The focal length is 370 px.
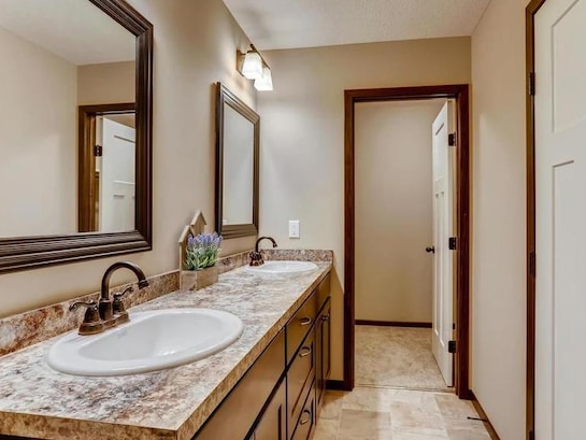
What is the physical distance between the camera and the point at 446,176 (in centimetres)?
250

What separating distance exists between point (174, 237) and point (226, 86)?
101 centimetres

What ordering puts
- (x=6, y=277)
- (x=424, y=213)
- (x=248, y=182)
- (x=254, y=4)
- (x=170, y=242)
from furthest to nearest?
(x=424, y=213) > (x=248, y=182) > (x=254, y=4) > (x=170, y=242) > (x=6, y=277)

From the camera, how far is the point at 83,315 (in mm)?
1103

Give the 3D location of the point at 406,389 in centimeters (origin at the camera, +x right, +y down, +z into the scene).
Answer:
(77, 115, 252)

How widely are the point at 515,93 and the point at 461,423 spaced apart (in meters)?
1.80

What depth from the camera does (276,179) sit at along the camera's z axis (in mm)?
2682

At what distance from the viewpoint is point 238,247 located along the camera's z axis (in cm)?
236

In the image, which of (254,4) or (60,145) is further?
(254,4)

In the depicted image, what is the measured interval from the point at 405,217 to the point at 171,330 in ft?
10.2

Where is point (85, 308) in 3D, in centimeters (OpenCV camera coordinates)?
(-60, 26, 111)

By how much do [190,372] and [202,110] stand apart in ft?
4.74

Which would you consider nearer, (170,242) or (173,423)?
(173,423)

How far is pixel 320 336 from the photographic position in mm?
2130

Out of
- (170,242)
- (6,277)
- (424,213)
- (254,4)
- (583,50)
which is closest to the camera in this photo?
(6,277)

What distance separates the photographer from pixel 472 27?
89.3 inches

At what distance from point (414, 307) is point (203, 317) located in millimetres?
3147

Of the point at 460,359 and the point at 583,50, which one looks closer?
the point at 583,50

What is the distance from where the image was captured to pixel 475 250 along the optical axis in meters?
2.27

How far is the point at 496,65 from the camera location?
6.20ft

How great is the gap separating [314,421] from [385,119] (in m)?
2.93

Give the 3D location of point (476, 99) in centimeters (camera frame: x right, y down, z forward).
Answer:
(115, -76, 226)

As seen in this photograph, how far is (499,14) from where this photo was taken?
1830 mm
